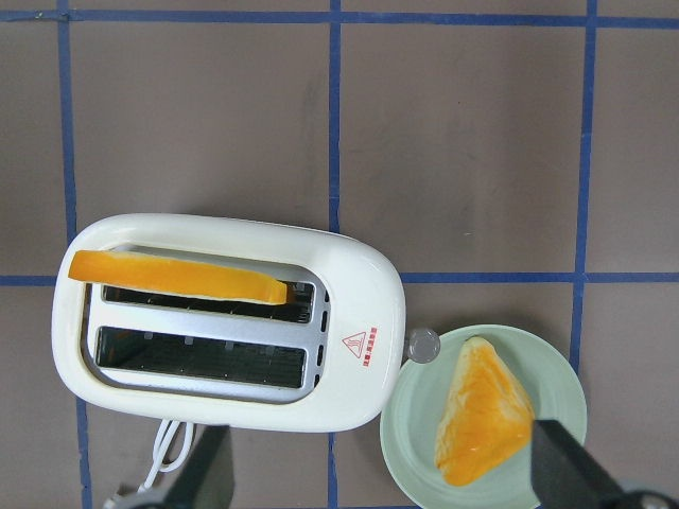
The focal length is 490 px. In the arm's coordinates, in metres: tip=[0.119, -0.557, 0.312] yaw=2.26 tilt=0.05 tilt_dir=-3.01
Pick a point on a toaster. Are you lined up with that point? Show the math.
Toaster: pixel (310, 363)
Going straight down, the gripper lands at: (356, 336)
Error right in the image ≈ -0.029 m
Error up in the image ≈ -0.018 m
Image right, in the arm's axes = (cos(yaw), sin(yaw)) = (cos(2.26), sin(2.26)) = (-0.636, 0.772)
Image up, in the arm's axes = (-sin(yaw), cos(yaw)) = (-0.772, -0.636)
Move = error right * image right + error up * image up = -0.029 * (-0.636, 0.772) + (-0.018) * (-0.772, -0.636) = (0.032, -0.011) m
Goal = tip + move = (0.119, -0.557) + (0.032, -0.011) = (0.151, -0.568) m
Length of the move = sqrt(0.032^2 + (-0.011)^2) = 0.034 m
Lined up (within 0.02 m)? 0.034 >= 0.02, so no
